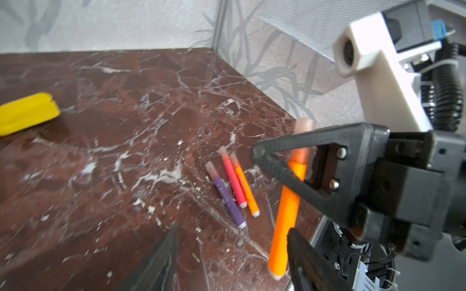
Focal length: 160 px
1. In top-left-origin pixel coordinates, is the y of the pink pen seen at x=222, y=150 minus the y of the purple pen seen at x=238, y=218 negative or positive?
negative
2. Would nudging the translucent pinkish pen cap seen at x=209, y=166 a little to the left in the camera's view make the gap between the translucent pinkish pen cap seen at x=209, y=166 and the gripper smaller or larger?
larger
